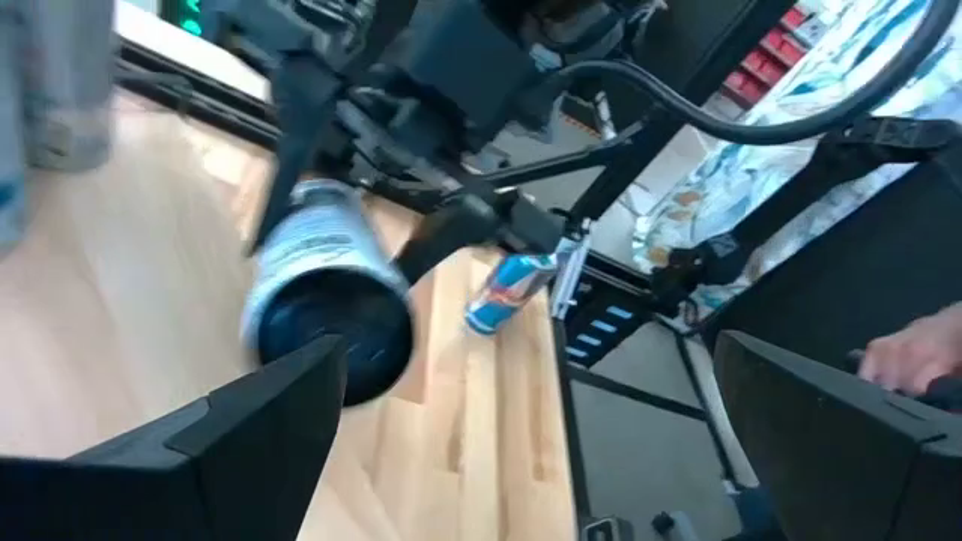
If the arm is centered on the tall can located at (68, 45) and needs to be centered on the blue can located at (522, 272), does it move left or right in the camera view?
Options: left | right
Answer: right
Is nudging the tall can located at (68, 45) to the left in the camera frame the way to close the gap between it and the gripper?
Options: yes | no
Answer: no
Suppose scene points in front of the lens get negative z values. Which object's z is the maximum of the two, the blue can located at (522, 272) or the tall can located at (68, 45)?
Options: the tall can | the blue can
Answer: the tall can
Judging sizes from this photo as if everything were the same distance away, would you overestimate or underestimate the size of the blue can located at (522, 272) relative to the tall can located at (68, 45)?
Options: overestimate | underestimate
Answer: underestimate
